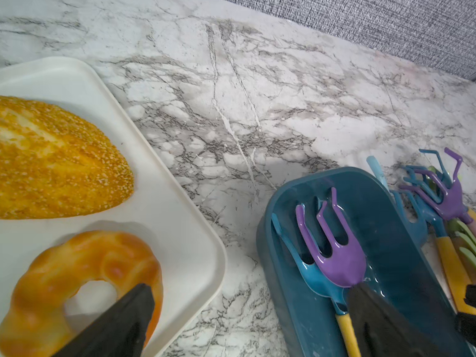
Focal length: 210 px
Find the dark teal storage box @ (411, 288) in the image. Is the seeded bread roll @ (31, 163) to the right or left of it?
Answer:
left
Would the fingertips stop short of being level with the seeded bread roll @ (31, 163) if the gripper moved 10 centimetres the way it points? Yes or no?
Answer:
no
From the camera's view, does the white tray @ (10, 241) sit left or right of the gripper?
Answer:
left
